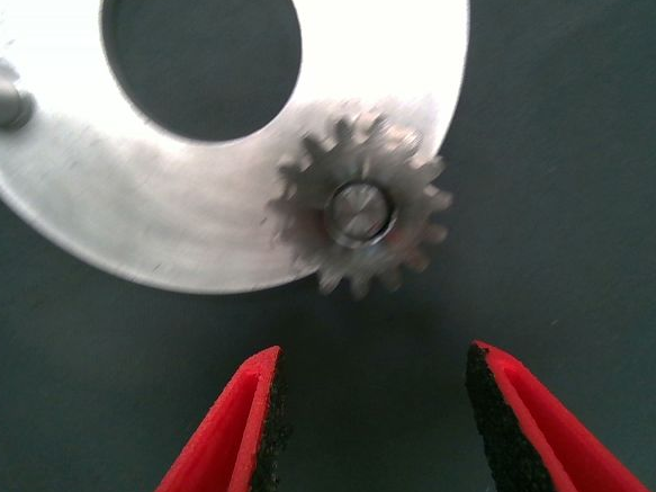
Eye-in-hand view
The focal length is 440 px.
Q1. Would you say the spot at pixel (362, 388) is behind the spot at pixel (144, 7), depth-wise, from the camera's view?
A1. yes

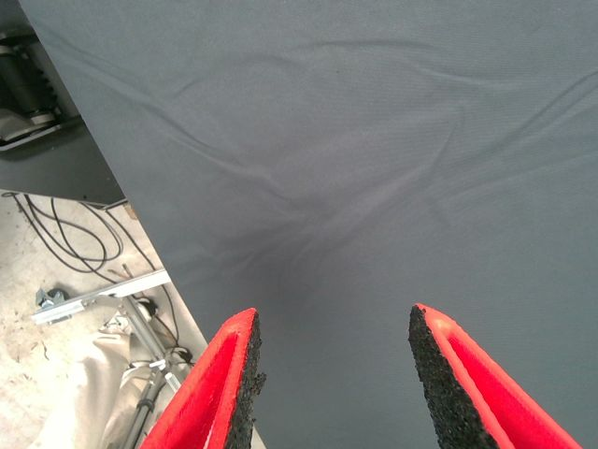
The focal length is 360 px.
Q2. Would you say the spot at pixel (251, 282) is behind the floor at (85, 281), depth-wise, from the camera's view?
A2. no

